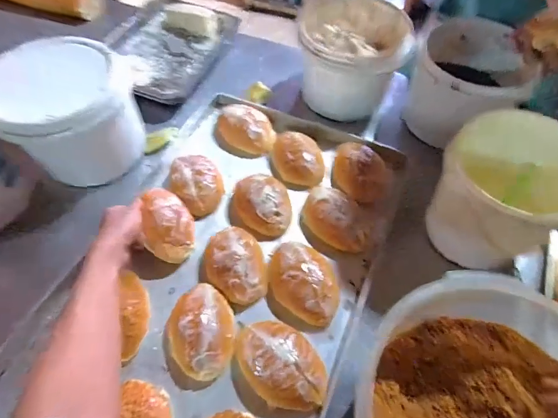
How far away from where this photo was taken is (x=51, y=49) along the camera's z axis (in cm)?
67.9

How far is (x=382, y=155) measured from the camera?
0.70 m

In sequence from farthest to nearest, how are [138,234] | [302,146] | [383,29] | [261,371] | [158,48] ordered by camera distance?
[158,48] → [383,29] → [302,146] → [138,234] → [261,371]

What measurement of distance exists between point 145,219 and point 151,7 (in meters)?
0.69

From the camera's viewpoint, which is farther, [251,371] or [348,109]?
[348,109]

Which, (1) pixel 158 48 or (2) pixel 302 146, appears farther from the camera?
(1) pixel 158 48

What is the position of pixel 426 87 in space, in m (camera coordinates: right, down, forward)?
(0.309, -0.255, 0.736)

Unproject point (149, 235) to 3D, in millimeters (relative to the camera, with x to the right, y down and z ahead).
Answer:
(-205, 42, 576)

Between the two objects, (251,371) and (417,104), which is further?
(417,104)

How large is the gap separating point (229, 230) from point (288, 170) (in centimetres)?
16.5

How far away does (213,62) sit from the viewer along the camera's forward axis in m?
0.86

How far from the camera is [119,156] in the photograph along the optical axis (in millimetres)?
666

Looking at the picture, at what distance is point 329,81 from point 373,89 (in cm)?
12.1

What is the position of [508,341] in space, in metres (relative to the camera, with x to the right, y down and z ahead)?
(0.250, 0.144, 0.379)

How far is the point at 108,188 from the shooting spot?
70.9cm

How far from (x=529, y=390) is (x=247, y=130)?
603mm

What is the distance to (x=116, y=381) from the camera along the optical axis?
365 millimetres

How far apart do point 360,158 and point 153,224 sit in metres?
0.39

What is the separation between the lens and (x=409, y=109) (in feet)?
2.55

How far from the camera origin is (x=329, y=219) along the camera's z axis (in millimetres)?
605

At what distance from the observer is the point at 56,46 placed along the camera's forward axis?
0.69 meters

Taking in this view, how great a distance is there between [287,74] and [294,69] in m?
0.02

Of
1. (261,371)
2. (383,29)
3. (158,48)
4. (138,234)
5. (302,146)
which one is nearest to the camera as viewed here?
(261,371)
